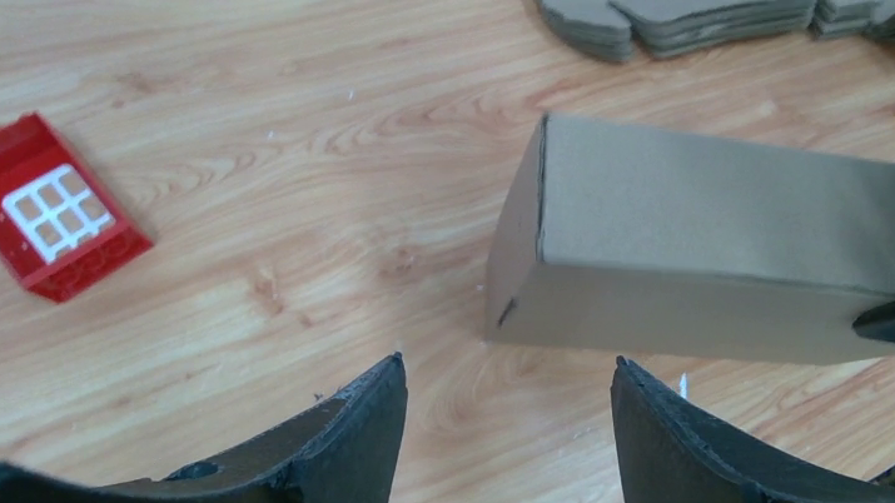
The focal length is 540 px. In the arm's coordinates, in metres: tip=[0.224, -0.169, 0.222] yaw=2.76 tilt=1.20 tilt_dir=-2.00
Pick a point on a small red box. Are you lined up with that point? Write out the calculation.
Small red box: at (64, 237)
Where the gripper would land if lowered vertically: (462, 429)
Error right in the picture: about -0.257 m
Error up in the picture: about 0.111 m
Picture right, in the arm's axes = (cos(yaw), sin(yaw)) = (cos(2.76), sin(2.76)) = (-0.928, 0.372)
Picture up, in the arm's axes = (-sin(yaw), cos(yaw)) = (-0.372, -0.928)
Move = error right * picture right + error up * picture up = -0.257 * (-0.928, 0.372) + 0.111 * (-0.372, -0.928) = (0.197, -0.199) m
Target = tip + move = (0.224, -0.169) + (0.197, -0.199) = (0.421, -0.368) m
Length of the move = sqrt(0.197^2 + (-0.199)^2) = 0.280 m
Lined up (within 0.02 m)? 0.280 >= 0.02, so no
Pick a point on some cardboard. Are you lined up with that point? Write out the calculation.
Cardboard: at (690, 244)
Where the gripper would land if lowered vertically: (462, 429)
Error right in the picture: about 0.071 m
Error up in the picture: about 0.054 m
Picture right, in the arm's axes = (cos(yaw), sin(yaw)) = (cos(2.76), sin(2.76)) = (-0.928, 0.372)
Picture up, in the arm's axes = (-sin(yaw), cos(yaw)) = (-0.372, -0.928)
Move = error right * picture right + error up * picture up = 0.071 * (-0.928, 0.372) + 0.054 * (-0.372, -0.928) = (-0.086, -0.024) m
Target = tip + move = (0.224, -0.169) + (-0.086, -0.024) = (0.138, -0.193) m
Length of the move = sqrt((-0.086)^2 + (-0.024)^2) = 0.089 m
Lined up (within 0.02 m)? 0.089 >= 0.02, so no
